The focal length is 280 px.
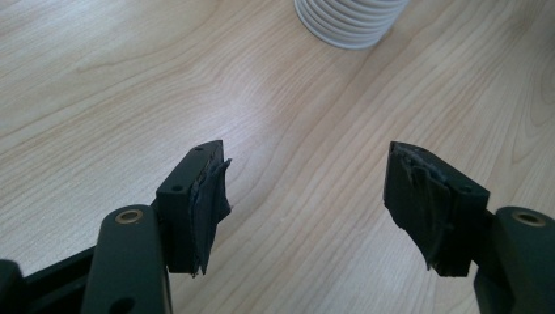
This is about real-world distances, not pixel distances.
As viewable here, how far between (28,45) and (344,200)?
18.7cm

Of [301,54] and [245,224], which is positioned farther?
[301,54]

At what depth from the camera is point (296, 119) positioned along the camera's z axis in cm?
16.8

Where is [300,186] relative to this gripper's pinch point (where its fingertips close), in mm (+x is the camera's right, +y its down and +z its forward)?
(3, 10, 42)

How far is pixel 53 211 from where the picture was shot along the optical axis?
0.405 feet

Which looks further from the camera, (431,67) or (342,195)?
(431,67)

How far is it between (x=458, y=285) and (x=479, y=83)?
0.504 ft

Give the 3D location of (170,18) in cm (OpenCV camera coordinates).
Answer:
(-6.4, -8.4, 17.2)

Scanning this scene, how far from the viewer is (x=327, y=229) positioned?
0.490 ft

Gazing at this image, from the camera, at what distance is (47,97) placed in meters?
0.14

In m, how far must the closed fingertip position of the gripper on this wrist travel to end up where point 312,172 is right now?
0.05

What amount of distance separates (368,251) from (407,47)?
155mm

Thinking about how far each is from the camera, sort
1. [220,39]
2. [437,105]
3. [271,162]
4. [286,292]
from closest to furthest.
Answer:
1. [286,292]
2. [271,162]
3. [220,39]
4. [437,105]

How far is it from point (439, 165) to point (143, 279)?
0.262ft

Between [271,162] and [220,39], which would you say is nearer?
[271,162]

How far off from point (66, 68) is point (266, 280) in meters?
0.15

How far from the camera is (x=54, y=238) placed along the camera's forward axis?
120 mm

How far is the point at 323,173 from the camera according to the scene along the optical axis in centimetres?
16.0

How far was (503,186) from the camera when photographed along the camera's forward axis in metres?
0.19

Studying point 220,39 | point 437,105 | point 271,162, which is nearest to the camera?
point 271,162

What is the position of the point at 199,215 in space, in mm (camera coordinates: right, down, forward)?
(-21, 16, 77)

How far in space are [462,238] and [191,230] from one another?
0.224 feet

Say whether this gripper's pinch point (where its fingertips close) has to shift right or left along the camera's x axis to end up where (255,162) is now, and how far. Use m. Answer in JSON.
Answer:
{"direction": "left", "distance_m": 0.022}

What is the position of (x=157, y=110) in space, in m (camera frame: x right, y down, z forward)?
(-0.063, -0.024, 0.151)

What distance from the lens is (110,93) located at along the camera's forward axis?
0.485 ft

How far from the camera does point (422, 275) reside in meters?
0.15

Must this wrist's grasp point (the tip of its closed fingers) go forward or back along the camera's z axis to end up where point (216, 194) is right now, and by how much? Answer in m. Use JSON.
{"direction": "back", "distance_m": 0.017}
